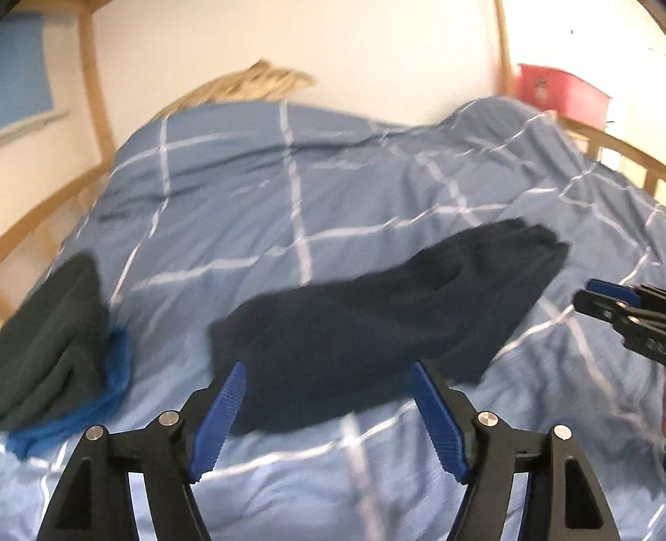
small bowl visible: No
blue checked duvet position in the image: (285, 199)
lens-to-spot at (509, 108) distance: 80 centimeters
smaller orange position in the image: Not visible
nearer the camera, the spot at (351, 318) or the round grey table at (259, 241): No round grey table visible
